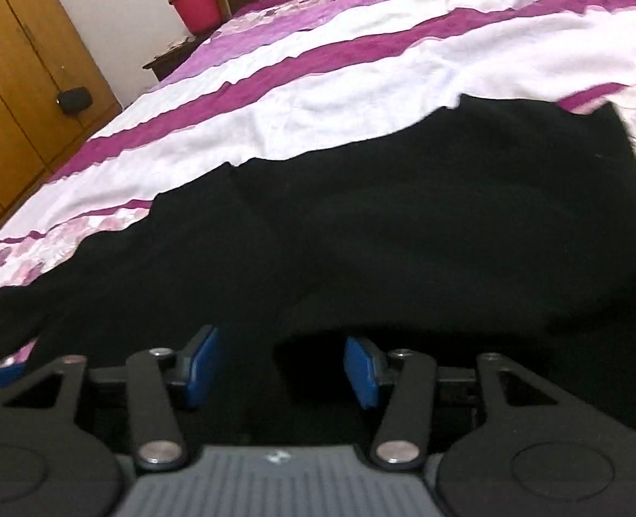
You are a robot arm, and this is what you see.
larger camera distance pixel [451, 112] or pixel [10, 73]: Pixel [10, 73].
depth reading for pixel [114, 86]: 2.38 m.
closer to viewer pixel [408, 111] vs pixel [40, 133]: Pixel [408, 111].
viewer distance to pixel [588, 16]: 0.32 m.
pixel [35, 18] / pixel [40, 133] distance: 0.81 m.
